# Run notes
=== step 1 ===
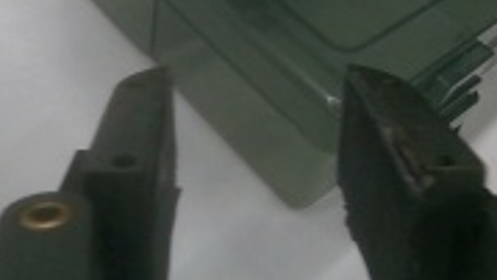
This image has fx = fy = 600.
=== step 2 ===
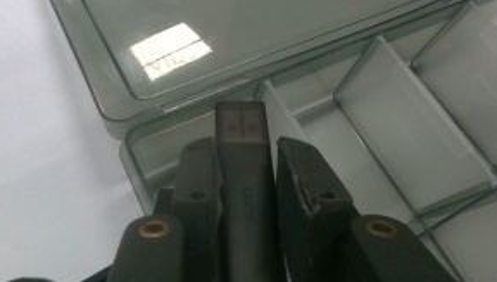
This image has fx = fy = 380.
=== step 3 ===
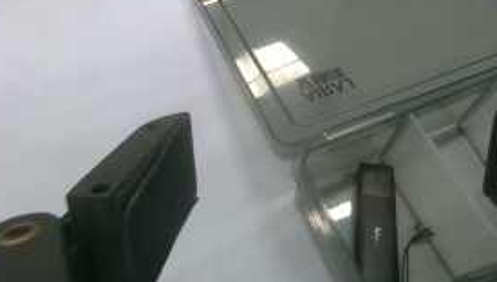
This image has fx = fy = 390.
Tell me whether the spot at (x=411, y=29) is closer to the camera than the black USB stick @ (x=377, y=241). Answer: no
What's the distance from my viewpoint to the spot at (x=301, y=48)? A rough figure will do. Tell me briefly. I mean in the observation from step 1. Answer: Approximately 134 mm.
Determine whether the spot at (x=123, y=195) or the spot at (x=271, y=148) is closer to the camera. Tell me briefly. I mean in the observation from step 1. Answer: The spot at (x=123, y=195).
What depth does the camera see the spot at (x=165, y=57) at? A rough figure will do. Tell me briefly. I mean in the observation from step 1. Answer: About 172 mm.
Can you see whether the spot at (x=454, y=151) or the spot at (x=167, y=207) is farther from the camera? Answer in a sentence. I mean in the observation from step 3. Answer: The spot at (x=454, y=151) lies farther out.
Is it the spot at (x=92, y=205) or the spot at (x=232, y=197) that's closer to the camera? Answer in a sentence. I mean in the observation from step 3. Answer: That would be the spot at (x=92, y=205).
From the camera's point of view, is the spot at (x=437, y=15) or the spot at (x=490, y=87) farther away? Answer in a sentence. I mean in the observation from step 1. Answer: I think the spot at (x=490, y=87).
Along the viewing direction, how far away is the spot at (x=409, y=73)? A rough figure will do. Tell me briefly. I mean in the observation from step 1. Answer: Estimated at 137 mm.
